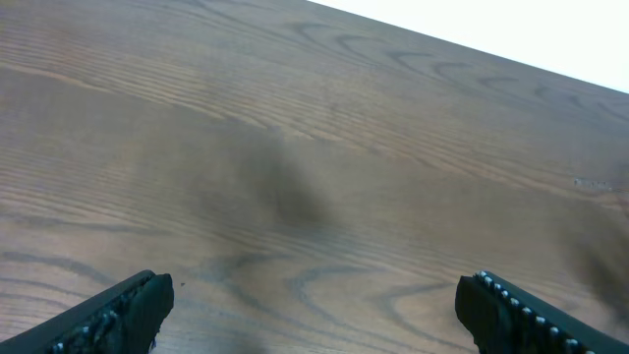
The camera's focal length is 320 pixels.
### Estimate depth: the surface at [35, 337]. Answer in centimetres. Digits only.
5.9

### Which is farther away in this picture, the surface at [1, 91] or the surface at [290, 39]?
surface at [290, 39]

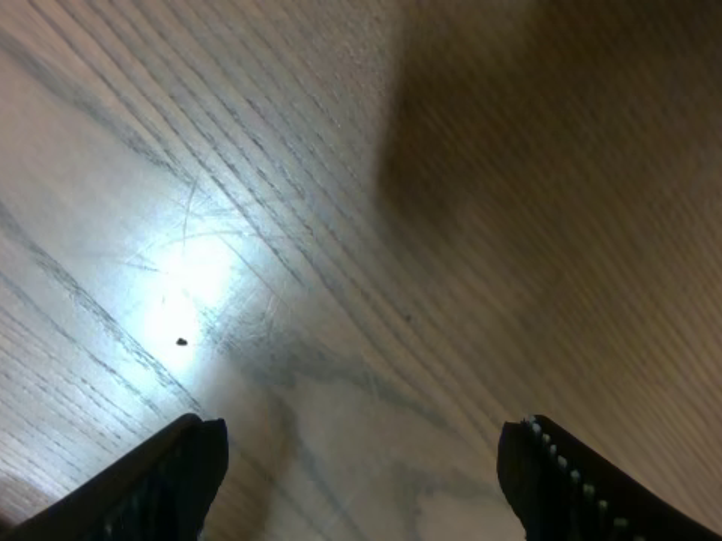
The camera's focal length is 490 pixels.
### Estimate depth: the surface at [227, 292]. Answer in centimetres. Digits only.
19.4

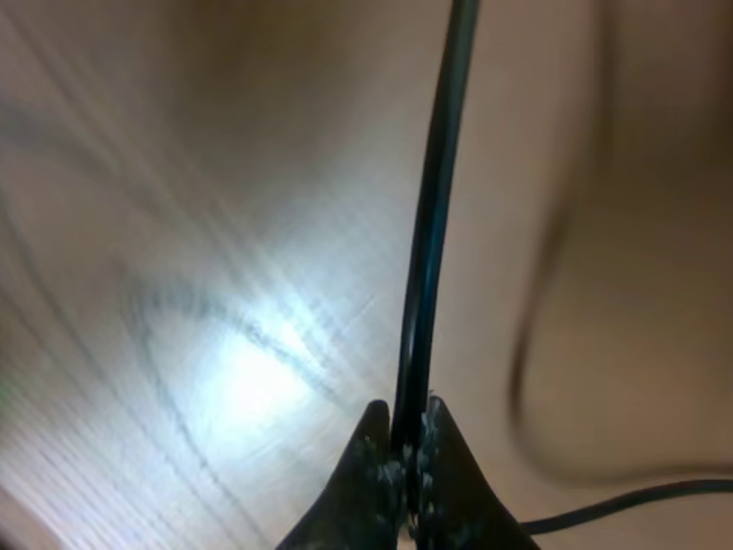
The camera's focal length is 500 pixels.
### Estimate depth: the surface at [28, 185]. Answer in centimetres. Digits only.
20.2

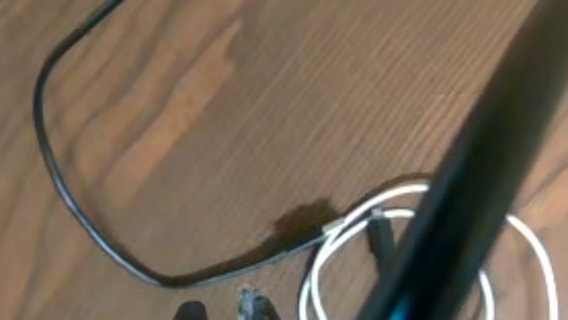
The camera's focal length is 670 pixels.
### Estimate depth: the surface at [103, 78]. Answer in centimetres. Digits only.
34.7

